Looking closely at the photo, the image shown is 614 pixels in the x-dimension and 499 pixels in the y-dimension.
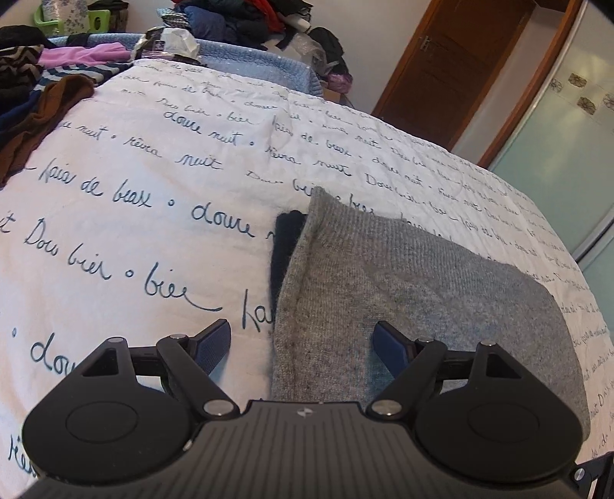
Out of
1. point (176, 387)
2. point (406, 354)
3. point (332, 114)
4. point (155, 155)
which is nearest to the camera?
point (176, 387)

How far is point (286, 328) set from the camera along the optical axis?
140mm

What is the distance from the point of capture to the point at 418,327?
0.175 meters

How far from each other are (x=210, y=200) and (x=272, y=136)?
15.1 centimetres

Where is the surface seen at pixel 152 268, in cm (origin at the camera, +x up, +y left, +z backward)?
(-0.7, 9.5, -16.2)

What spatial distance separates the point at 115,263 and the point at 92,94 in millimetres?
283

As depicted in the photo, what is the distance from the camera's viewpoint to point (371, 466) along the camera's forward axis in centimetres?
4.3

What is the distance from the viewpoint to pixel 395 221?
25.5 cm

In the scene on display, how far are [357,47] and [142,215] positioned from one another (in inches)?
91.69

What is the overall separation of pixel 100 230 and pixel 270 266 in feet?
0.407

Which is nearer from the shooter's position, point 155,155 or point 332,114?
point 155,155

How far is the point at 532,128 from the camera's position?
103.6 centimetres

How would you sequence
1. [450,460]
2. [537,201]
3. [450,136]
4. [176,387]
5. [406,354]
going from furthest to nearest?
[450,136]
[537,201]
[406,354]
[176,387]
[450,460]

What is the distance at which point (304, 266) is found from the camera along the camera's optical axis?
170 mm

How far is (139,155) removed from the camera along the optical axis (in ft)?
0.704

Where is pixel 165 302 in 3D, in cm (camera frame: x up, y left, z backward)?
(-2.6, 8.1, -15.3)

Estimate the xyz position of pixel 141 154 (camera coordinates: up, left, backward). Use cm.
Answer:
(9.2, 14.5, -21.6)

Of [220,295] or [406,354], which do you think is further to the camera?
[220,295]

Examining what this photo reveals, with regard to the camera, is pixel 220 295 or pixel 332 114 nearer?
pixel 220 295

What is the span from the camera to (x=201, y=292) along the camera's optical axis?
16.7cm

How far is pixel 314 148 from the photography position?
1.108ft

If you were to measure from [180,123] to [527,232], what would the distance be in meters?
0.658

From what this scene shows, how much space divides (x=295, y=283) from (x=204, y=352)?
0.067 m
